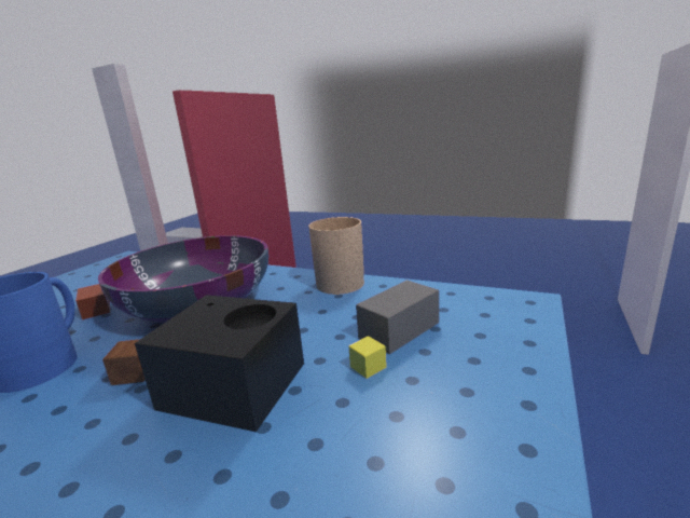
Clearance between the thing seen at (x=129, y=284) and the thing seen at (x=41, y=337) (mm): 34
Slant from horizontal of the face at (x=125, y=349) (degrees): 0
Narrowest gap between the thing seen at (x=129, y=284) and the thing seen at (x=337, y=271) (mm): 65
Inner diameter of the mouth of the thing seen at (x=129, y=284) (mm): 220
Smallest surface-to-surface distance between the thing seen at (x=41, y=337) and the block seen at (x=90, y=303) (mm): 57
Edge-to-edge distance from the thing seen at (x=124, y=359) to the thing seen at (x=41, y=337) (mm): 71
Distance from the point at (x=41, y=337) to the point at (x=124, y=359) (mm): 103
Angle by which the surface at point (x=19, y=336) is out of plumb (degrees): 0
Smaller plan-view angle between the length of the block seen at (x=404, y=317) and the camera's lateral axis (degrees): 42
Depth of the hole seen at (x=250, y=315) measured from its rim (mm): 12
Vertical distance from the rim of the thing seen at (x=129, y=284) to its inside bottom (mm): 74
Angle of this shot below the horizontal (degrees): 20
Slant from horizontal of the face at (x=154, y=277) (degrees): 49
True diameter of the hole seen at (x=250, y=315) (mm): 51
